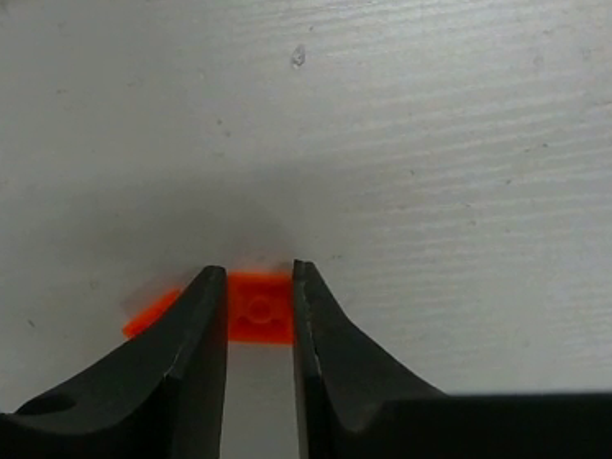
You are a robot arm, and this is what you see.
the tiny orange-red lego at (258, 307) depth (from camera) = 14.8 centimetres
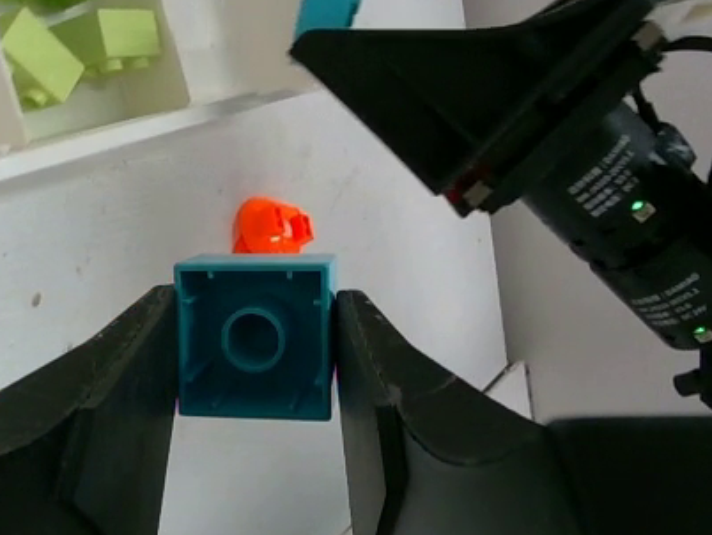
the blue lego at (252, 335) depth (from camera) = 14.4 centimetres
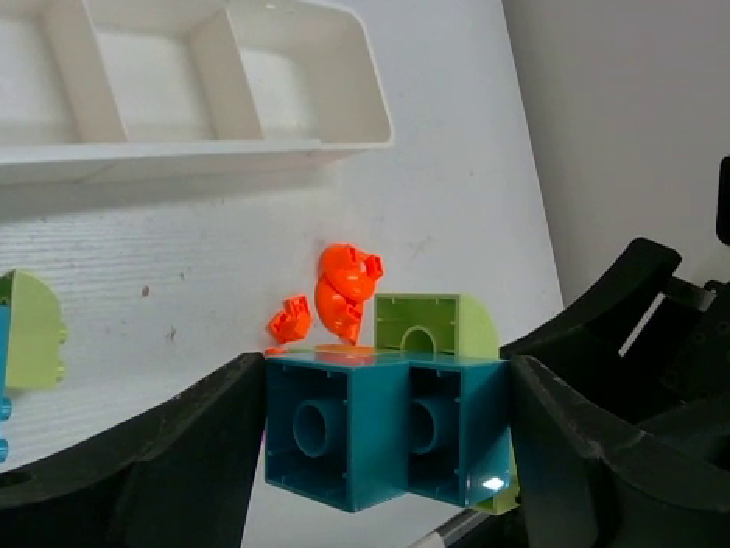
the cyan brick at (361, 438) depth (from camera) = 13.2 centimetres
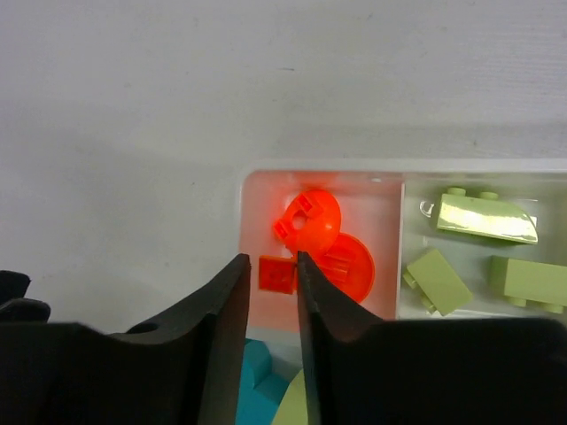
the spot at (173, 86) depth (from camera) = 29.1 centimetres
